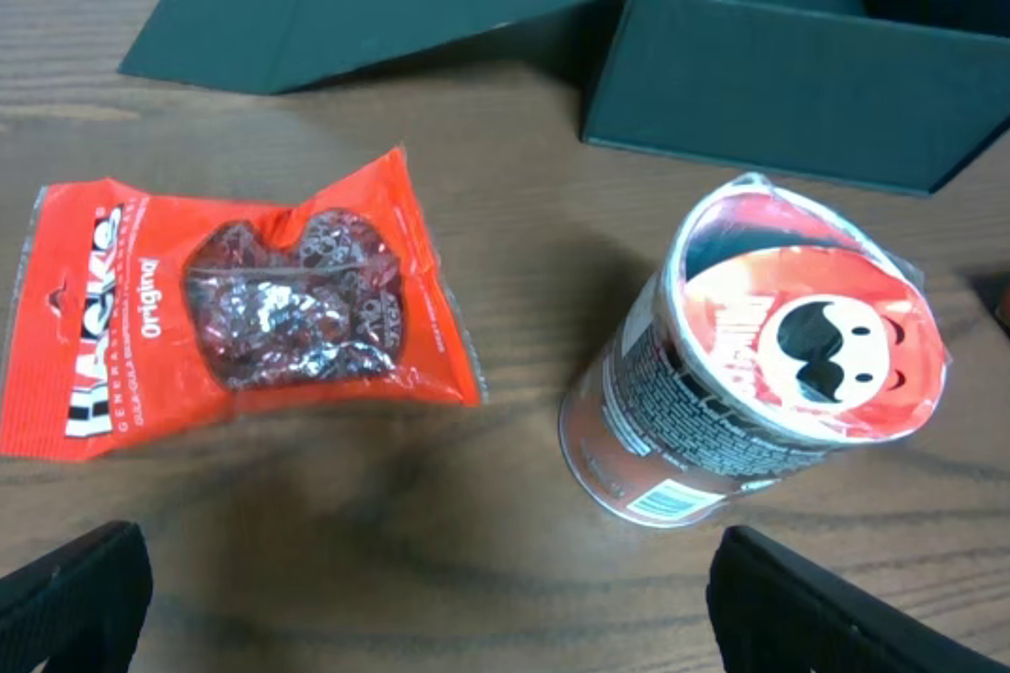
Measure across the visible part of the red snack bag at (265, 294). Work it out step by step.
True size ~ 15.6 cm
Endpoints: (11, 330), (437, 271)
Size in the image = sqrt((437 - 11)**2 + (330 - 271)**2) = 430 px
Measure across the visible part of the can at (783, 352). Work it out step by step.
True size ~ 11.1 cm
Endpoints: (666, 527), (864, 234)
Size in the image = sqrt((864 - 666)**2 + (527 - 234)**2) = 354 px
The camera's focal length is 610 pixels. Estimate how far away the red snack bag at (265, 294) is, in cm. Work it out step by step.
Distance from the camera = focal length * true size / size in the image = 610 * 15.6 / 430 = 22.1 cm
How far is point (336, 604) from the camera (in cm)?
20.1
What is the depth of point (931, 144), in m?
0.282
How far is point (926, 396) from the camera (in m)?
0.136
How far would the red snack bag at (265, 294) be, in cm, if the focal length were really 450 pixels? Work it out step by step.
Distance from the camera = focal length * true size / size in the image = 450 * 15.6 / 430 = 16.3 cm
